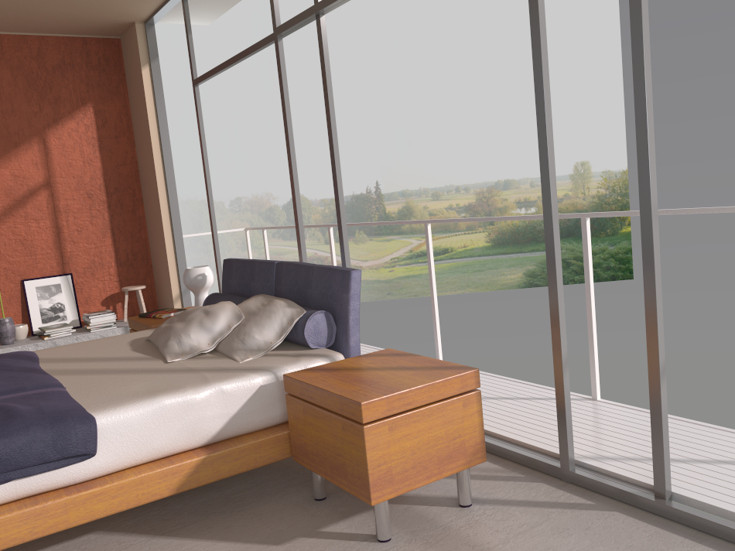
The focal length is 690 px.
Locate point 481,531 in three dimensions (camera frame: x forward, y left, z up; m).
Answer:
(2.56, -0.43, -0.96)

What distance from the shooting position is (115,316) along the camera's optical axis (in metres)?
6.66

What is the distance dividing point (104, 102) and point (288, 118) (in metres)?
3.37

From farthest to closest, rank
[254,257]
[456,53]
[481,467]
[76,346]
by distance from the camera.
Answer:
1. [254,257]
2. [456,53]
3. [76,346]
4. [481,467]

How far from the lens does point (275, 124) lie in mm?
23528

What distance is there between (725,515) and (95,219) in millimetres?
6291

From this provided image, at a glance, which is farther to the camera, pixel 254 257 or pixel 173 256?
pixel 254 257

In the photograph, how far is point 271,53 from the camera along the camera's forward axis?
76.3ft

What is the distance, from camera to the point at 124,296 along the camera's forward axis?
22.9 ft

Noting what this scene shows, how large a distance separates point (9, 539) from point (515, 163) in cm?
2180

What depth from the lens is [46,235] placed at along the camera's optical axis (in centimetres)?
677

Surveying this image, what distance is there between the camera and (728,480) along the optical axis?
2.60 m

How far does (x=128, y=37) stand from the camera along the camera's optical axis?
270 inches

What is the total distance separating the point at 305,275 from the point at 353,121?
2020cm

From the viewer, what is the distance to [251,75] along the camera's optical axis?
76.8 feet

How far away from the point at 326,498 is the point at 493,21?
21855mm

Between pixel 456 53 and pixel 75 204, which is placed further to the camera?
pixel 456 53

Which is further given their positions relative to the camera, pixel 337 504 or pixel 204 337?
pixel 204 337

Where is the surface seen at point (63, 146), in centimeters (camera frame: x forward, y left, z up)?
(683, 301, 128)

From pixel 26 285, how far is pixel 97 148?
154 centimetres

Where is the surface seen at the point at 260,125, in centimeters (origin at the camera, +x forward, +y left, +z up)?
(2359, 367, 513)

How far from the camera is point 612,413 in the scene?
346cm

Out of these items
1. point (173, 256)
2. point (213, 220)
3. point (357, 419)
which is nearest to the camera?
point (357, 419)
